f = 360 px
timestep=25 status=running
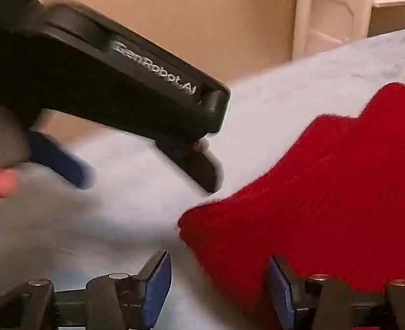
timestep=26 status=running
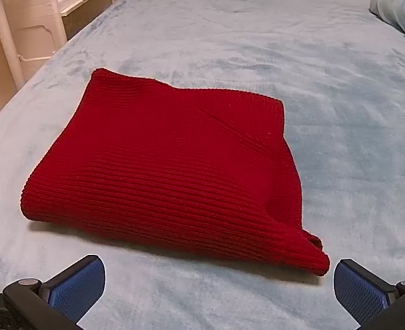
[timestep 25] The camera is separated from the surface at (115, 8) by 0.769 m.
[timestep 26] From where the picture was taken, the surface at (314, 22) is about 0.898 m away.
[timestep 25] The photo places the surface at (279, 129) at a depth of 0.398 m.
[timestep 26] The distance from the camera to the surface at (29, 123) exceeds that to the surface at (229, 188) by 0.241 m.
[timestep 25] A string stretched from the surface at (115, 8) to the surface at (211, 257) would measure 0.737 m.
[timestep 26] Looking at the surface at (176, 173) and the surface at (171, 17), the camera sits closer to the surface at (176, 173).
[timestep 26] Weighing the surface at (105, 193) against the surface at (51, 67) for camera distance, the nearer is the surface at (105, 193).
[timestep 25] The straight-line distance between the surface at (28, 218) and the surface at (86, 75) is 0.224 m.
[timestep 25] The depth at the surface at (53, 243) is 0.279 m.
